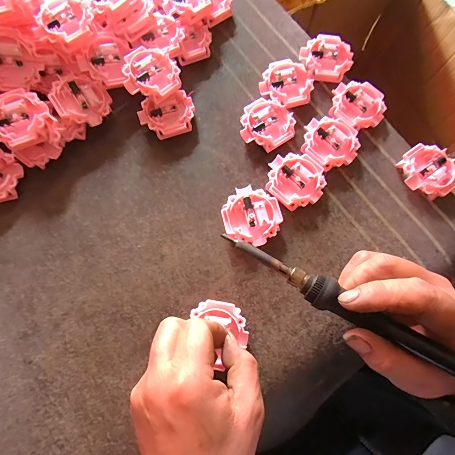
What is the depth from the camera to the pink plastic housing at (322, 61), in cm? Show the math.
Edge pixels: (298, 58), (352, 58)
Actual size parallel to the image plane ~ 5.9 cm
Apparent size = 352 - 298 = 54 px
Focal length ~ 300 px
Depth = focal length * actual size / apparent size = 300 * 5.9 / 54 = 32.8 cm
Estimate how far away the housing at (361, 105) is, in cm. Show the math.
Edge pixels: (329, 109), (386, 109)
Actual size parallel to the image plane ~ 5.9 cm
Apparent size = 386 - 329 = 57 px
Depth = focal length * actual size / apparent size = 300 * 5.9 / 57 = 31.1 cm
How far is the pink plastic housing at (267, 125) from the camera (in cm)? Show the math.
Edge pixels: (240, 122), (295, 122)
Actual size parallel to the image plane ~ 5.6 cm
Apparent size = 295 - 240 = 55 px
Depth = focal length * actual size / apparent size = 300 * 5.6 / 55 = 30.5 cm
